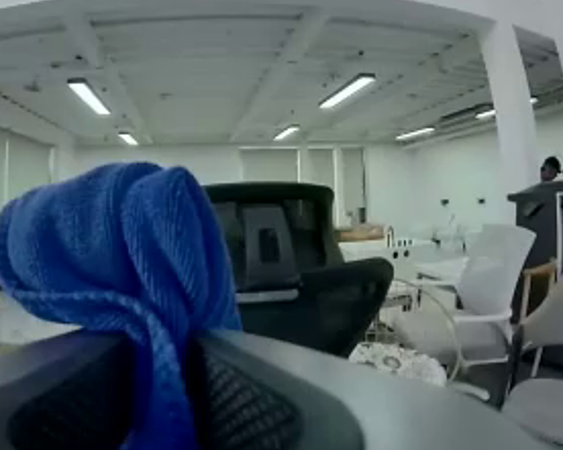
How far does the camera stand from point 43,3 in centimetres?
120.6

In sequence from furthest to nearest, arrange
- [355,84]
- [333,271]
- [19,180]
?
[19,180] > [355,84] > [333,271]

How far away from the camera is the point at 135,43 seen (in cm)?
241.1

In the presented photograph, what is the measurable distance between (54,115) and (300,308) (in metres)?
5.659

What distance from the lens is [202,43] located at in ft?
8.752

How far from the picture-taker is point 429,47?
3.249 m

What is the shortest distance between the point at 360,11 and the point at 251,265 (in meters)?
2.856

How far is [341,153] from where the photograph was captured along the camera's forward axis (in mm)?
7355

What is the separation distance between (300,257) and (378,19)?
291.8 centimetres

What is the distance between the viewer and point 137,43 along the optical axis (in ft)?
7.937

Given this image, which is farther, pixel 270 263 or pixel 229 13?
pixel 229 13

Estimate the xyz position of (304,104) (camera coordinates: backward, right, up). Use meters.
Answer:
(-5.100, 0.465, 1.986)

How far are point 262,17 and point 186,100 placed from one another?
238.9cm

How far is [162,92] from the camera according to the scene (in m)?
3.895

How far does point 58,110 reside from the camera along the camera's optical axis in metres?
3.939

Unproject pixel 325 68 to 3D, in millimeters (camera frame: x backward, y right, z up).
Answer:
(-3663, 632, 1897)

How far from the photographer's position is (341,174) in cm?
739.5

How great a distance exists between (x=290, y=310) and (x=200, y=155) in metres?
6.364

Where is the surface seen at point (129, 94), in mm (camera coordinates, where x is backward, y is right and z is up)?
(-3752, -2085, 1873)

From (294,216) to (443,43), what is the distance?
3738 millimetres

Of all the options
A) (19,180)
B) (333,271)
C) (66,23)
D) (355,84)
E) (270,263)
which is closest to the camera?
(270,263)

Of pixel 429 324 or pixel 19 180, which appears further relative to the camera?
pixel 19 180

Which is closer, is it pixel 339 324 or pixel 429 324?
pixel 339 324
